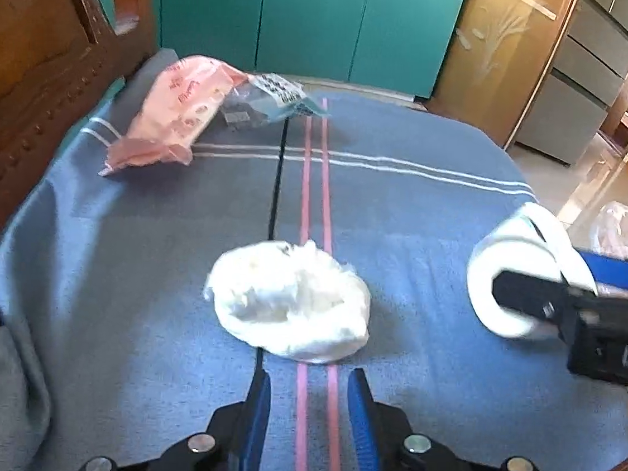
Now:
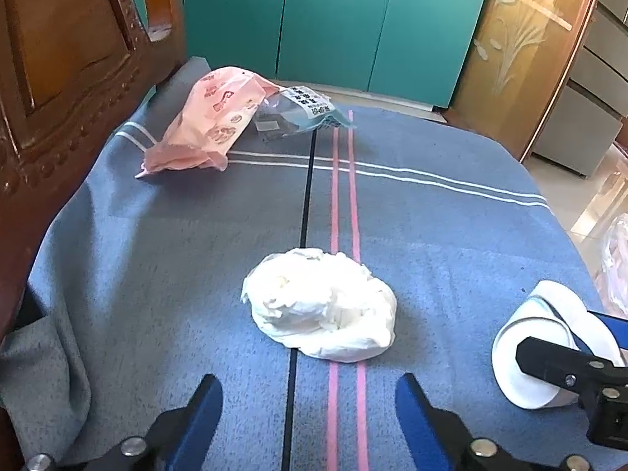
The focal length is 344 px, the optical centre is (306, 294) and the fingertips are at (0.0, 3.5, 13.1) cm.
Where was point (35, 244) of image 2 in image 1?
out of view
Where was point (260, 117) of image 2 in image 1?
[230, 107]
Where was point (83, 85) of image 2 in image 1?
[39, 82]
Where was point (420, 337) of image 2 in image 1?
[397, 336]
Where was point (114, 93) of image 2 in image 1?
[73, 88]
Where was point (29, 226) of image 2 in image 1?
out of view
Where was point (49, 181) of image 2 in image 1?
[1, 185]
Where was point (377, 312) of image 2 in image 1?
[350, 305]
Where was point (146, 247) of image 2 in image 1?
[108, 248]
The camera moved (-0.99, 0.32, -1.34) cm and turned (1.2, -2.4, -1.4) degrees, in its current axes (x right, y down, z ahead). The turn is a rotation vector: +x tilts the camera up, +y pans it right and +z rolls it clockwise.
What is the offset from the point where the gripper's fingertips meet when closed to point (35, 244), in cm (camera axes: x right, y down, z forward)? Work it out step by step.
Match in image 1: out of view, so can't triangulate
Estimated depth ≈ 11.7 cm
Right of the camera ≈ -12.1 cm
Down from the camera ≈ -2.2 cm
Offset = (right, down, depth) − fingertips = (-12.1, -2.2, 11.7) − (0.0, 3.5, 13.1) = (-12.1, -5.7, -1.4) cm
Between the fingers? no
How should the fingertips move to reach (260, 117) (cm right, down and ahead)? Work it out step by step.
Match in image 1: (230, 107)
Lens distortion: too large to triangulate
Estimated depth ≈ 25.2 cm
Right of the camera ≈ -3.7 cm
Down from the camera ≈ -14.5 cm
Offset = (right, down, depth) − fingertips = (-3.7, -14.5, 25.2) − (0.0, 3.5, 13.1) = (-3.7, -18.0, 12.1) cm
Between the fingers? no
